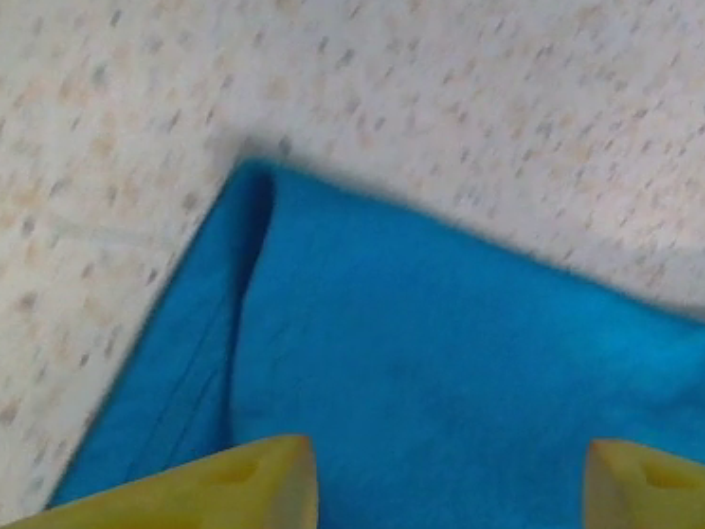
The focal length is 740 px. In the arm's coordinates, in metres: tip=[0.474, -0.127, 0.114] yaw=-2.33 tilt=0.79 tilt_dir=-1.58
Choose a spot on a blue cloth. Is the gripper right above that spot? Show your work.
Blue cloth: pixel (451, 370)
Where the gripper would land: (205, 364)
Error right in the picture: about 0.069 m
Error up in the picture: about -0.007 m
Picture right, in the arm's axes = (cos(yaw), sin(yaw)) = (cos(-2.33), sin(-2.33)) = (-0.688, -0.725)
Picture up, in the arm's axes = (-sin(yaw), cos(yaw)) = (0.725, -0.688)
Move = error right * picture right + error up * picture up = 0.069 * (-0.688, -0.725) + (-0.007) * (0.725, -0.688) = (-0.053, -0.045) m
Target = tip + move = (0.474, -0.127) + (-0.053, -0.045) = (0.421, -0.172) m
Length of the move = sqrt((-0.053)^2 + (-0.045)^2) = 0.070 m
Lined up (within 0.02 m)? 0.070 >= 0.02, so no
